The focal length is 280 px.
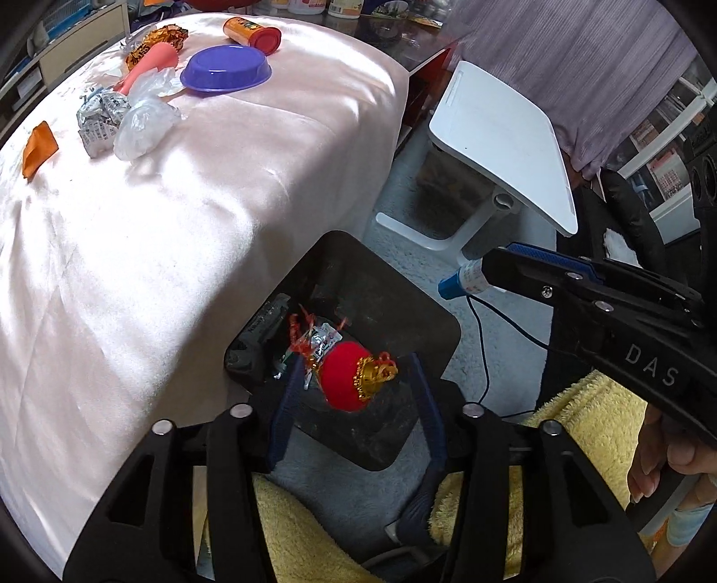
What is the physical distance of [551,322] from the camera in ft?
2.084

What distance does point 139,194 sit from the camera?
106mm

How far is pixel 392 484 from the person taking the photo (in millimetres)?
418

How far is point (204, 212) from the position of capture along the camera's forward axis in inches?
4.36

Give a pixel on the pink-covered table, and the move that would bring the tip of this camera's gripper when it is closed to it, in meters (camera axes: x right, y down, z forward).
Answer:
(179, 215), offset (-0.085, -0.070, -0.023)

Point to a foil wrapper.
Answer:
[101, 119]

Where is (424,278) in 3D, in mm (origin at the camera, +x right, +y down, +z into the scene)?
(139, -23, 580)

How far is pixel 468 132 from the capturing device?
396mm

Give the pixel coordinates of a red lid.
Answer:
(268,41)

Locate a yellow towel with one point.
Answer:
(582, 430)

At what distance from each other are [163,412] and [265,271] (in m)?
0.101

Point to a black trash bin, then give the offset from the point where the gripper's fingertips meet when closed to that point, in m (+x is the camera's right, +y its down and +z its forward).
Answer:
(429, 332), offset (0.077, 0.012, 0.159)

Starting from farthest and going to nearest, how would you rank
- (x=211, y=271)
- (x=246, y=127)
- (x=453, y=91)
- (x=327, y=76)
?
1. (x=453, y=91)
2. (x=327, y=76)
3. (x=246, y=127)
4. (x=211, y=271)

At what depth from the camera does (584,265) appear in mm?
102

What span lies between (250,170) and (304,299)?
0.534 ft

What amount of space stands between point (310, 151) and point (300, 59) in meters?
0.128

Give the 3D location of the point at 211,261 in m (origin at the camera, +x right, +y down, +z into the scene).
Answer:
(-0.063, -0.012, 0.106)

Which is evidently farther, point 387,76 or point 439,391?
point 387,76

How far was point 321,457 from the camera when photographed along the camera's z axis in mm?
410

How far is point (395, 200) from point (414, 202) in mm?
49

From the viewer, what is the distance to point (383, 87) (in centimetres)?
18.1

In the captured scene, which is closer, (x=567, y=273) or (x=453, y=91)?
(x=567, y=273)

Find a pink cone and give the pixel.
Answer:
[149,67]
